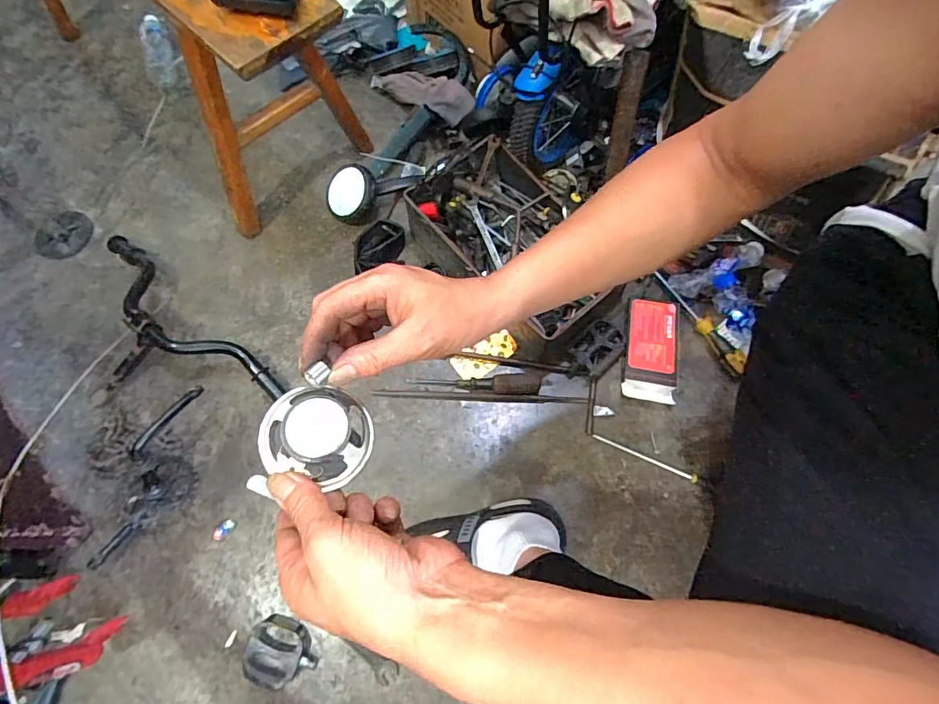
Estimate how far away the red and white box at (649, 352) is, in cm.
79.6
